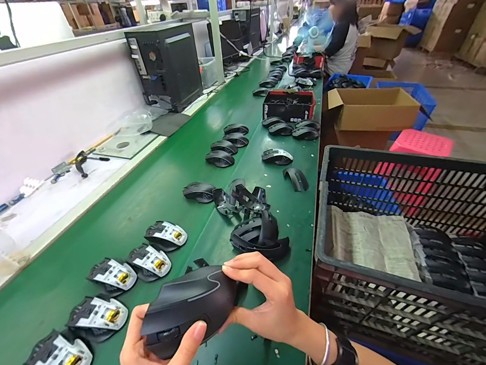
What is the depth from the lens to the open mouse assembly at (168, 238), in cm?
57.6
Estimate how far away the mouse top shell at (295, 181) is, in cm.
72.6
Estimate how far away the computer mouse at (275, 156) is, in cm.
82.3
